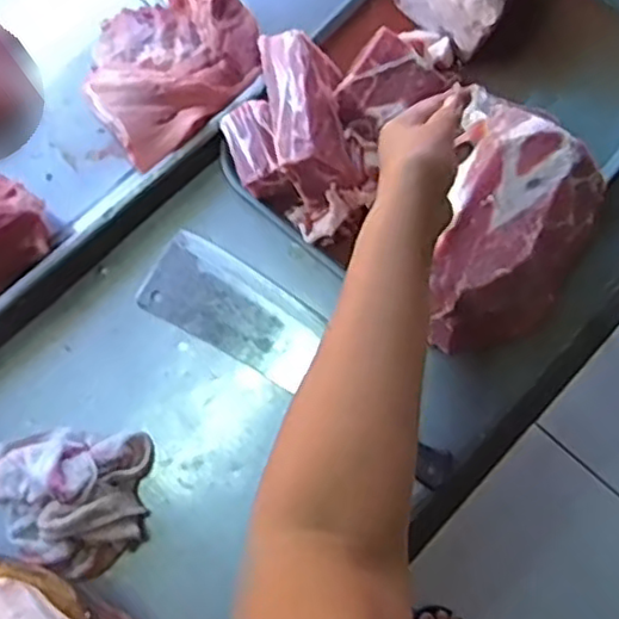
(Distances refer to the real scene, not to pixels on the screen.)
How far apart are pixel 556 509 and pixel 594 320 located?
363 mm

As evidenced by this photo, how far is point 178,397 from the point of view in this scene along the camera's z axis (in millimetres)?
761

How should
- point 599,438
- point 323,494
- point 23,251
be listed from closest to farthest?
point 323,494 < point 23,251 < point 599,438

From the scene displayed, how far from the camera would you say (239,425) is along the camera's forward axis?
74.3 centimetres

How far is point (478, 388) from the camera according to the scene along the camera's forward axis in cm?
73.3

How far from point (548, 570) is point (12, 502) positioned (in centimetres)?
100.0

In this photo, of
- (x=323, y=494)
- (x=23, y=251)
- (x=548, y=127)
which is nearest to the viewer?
(x=323, y=494)

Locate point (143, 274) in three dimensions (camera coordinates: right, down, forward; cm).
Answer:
(-17.2, -3.6, 78.4)

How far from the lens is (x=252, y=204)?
0.784m

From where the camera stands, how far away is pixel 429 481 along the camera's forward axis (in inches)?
27.20

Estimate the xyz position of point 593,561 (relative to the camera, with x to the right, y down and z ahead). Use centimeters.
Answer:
(51.3, 45.5, 133.0)

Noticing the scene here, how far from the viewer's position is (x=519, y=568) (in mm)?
1355

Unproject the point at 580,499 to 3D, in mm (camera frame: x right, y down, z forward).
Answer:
(496, 347, 1349)

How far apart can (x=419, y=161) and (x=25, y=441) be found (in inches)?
19.33

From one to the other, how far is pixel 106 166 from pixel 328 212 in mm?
252

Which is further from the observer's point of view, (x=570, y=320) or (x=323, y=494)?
(x=570, y=320)

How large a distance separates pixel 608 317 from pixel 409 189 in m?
1.061

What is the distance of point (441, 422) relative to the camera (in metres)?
0.711

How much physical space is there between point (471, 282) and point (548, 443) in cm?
81.1

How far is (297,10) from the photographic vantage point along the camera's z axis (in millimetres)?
848

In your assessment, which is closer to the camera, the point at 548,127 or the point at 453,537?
the point at 548,127

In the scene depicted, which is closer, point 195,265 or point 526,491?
point 195,265

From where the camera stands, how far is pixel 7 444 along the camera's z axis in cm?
73.7
